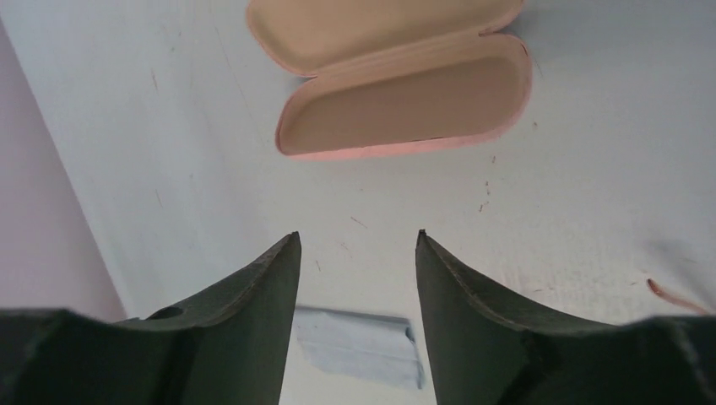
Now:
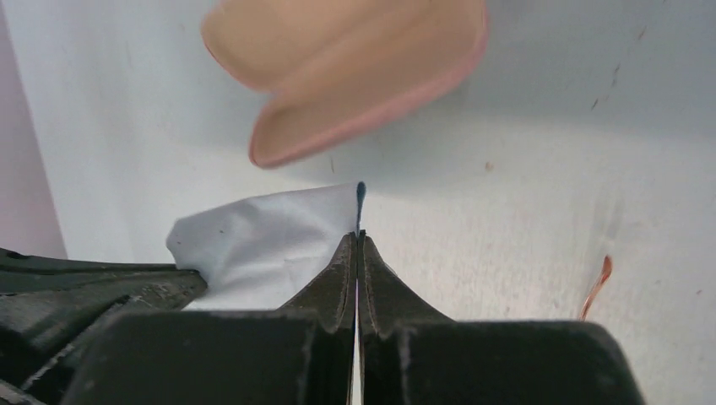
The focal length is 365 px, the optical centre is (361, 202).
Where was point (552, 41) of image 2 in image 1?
[440, 169]
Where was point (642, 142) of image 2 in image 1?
[521, 232]
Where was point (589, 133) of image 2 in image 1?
[485, 229]
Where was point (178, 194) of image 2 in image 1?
hidden
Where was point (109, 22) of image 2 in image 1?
[141, 177]
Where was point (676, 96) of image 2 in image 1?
[531, 199]
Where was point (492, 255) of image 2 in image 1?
hidden
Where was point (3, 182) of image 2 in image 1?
[87, 303]
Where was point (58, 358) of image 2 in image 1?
out of view
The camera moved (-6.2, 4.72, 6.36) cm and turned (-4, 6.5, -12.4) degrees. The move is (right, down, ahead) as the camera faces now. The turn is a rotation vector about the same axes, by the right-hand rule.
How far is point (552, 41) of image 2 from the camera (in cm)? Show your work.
Same point in image 1: (440, 169)
Lens distortion: small
With the camera's turn undone = (440, 169) rotated by (4, -6.5, 12.4) degrees = (406, 157)
Disparity in x = 406 - 552 = -146 px
Pixels from centre = 406 - 361 = 45 px
Depth = (focal length * move right - pixels from centre * move ahead) / disparity = (365 * (-6.2) - 45 * 6.36) / (-146) = (-2263 - 286.2) / (-146) = -2549.2 / (-146) = 17.5 cm
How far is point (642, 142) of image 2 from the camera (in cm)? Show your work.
Same point in image 1: (521, 232)
Lens distortion: small
With the camera's turn undone = (521, 232) rotated by (4, -6.5, 12.4) degrees = (466, 234)
Disparity in x = 466 - 642 = -176 px
Pixels from centre = 466 - 361 = 105 px
Depth = (focal length * move right - pixels from centre * move ahead) / disparity = (365 * (-6.2) - 105 * 6.36) / (-176) = (-2263 - 667.8) / (-176) = -2930.8 / (-176) = 16.7 cm
